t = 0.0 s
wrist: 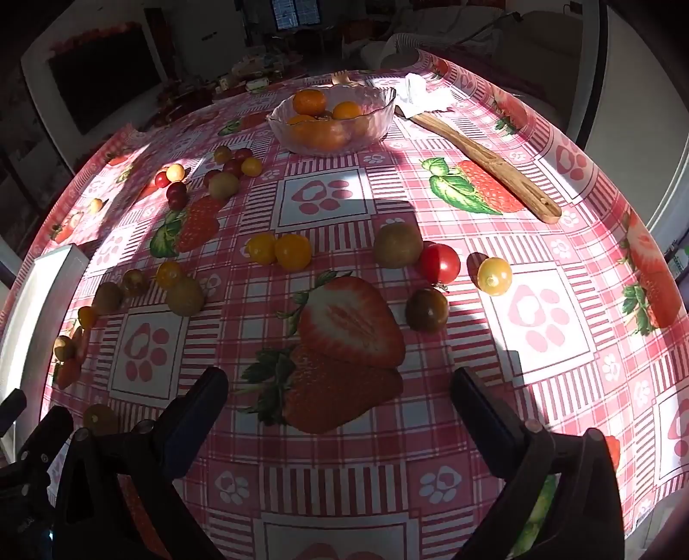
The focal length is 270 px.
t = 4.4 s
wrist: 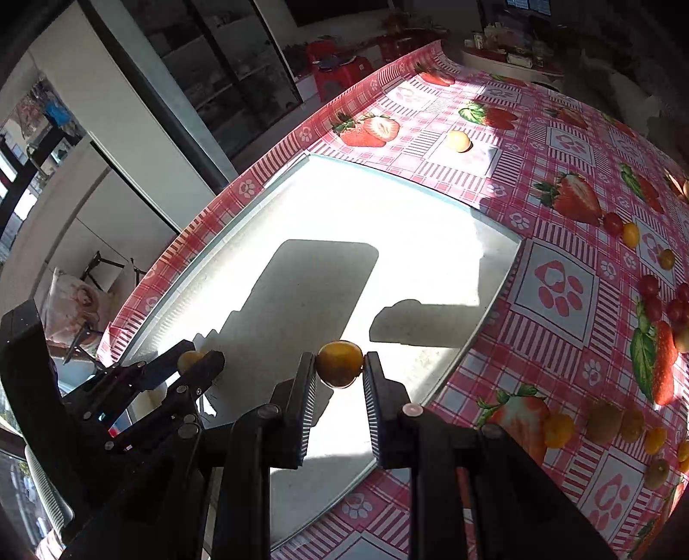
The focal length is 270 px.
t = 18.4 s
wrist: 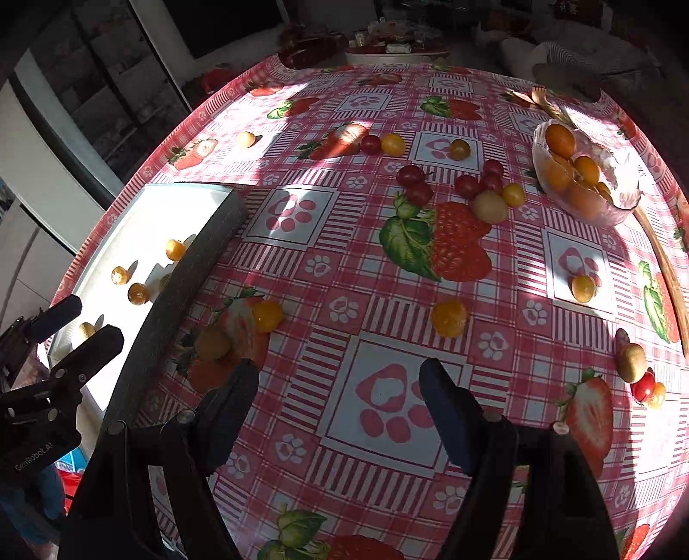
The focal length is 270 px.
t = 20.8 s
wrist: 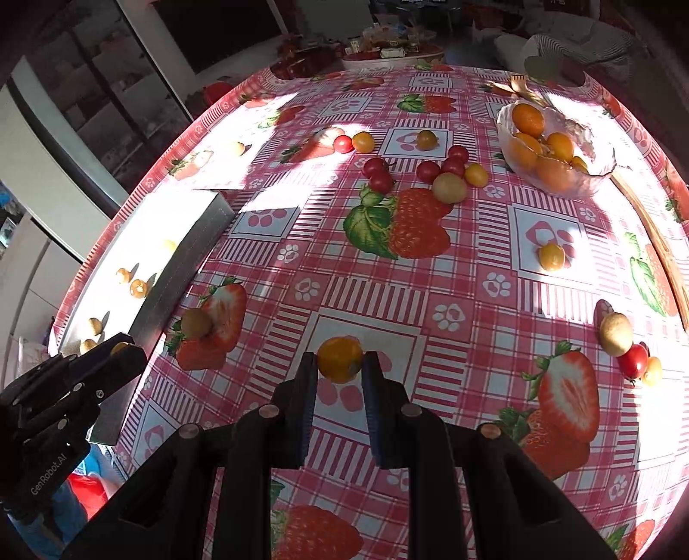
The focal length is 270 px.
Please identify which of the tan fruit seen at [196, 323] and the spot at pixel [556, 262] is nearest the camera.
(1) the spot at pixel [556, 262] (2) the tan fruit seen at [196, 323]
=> 1
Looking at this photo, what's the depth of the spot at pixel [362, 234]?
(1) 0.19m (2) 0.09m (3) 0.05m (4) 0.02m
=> 1
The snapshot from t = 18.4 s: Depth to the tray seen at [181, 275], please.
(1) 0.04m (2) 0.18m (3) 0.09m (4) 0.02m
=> 2
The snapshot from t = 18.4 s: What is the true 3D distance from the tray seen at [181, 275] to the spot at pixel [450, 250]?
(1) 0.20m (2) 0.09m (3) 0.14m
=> 1
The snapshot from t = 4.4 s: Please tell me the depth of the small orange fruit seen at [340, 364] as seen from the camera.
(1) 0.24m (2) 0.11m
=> 2
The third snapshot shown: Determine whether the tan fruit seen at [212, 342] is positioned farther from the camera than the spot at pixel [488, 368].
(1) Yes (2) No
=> 1
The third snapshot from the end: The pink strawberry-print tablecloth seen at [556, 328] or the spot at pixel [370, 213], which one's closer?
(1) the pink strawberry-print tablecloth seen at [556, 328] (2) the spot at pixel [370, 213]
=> 1
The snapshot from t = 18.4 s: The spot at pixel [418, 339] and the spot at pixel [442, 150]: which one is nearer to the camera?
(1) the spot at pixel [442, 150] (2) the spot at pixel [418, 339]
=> 2
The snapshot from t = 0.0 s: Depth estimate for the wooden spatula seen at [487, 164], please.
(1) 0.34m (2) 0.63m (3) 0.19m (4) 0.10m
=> 3
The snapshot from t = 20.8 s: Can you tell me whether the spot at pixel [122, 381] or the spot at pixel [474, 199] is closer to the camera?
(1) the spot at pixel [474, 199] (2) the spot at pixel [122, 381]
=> 2
